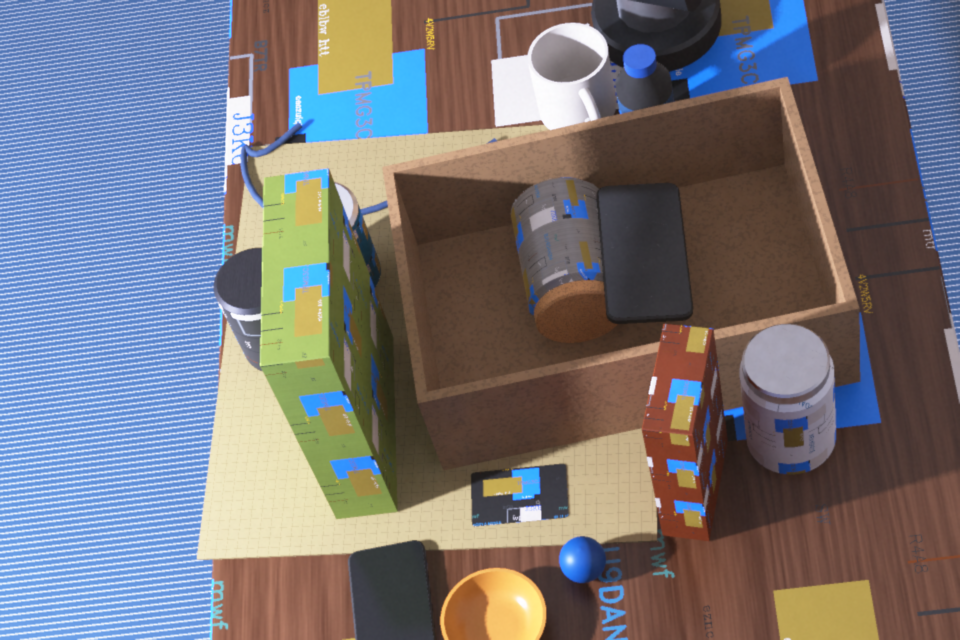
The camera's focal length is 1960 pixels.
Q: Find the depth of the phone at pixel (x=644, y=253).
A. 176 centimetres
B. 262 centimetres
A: A
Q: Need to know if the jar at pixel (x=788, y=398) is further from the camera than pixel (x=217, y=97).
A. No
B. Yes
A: A
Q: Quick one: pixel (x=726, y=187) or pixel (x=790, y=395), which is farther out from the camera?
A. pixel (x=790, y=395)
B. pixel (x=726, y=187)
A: B
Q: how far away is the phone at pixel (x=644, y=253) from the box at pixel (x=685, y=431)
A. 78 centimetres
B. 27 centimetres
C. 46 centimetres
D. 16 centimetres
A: B
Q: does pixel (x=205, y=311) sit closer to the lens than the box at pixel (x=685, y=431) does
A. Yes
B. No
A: B
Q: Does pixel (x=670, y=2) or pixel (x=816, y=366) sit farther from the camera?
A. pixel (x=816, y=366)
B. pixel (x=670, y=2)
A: B
